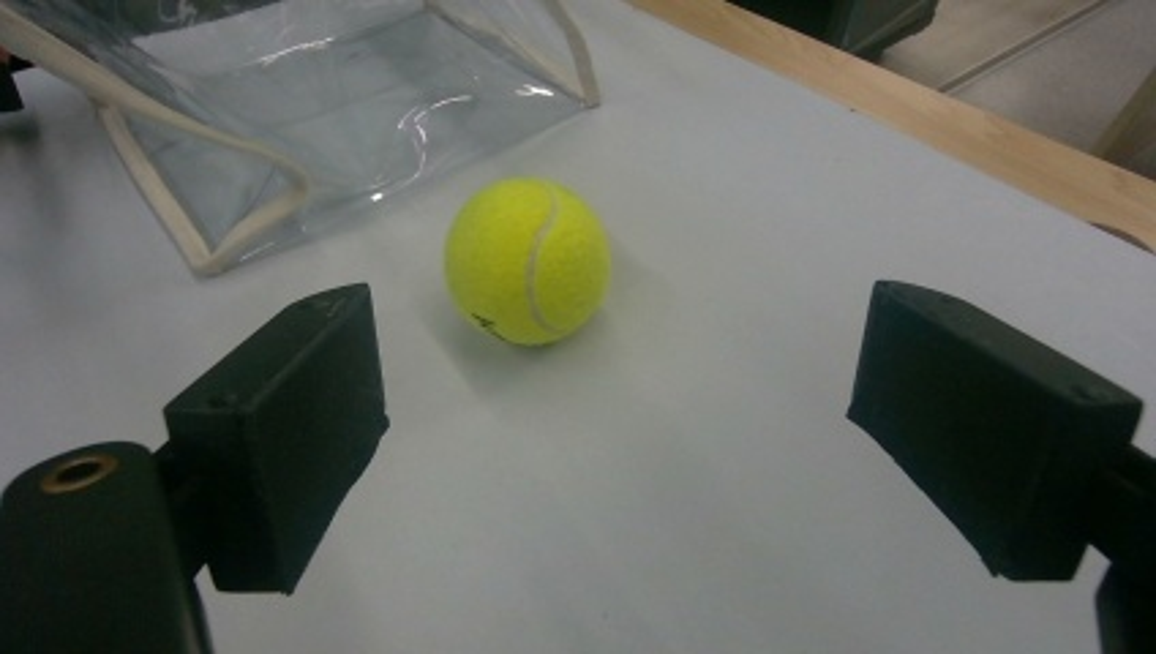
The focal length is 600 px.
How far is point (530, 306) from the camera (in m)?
0.219
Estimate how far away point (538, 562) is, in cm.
19.6
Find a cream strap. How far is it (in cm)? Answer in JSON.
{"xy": [205, 257], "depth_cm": 28.5}
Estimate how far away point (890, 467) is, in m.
0.214
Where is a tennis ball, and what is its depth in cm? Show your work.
Location: (527, 249)
Edge pixels: (453, 223), (601, 298)
Apparent size = sqrt((601 - 453)**2 + (298 - 223)**2) = 166 px
Real size ~ 6.4 cm
Distance = focal length * real size / apparent size = 600 * 6.4 / 166 = 23.1 cm
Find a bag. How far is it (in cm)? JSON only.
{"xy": [287, 107], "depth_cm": 38.5}
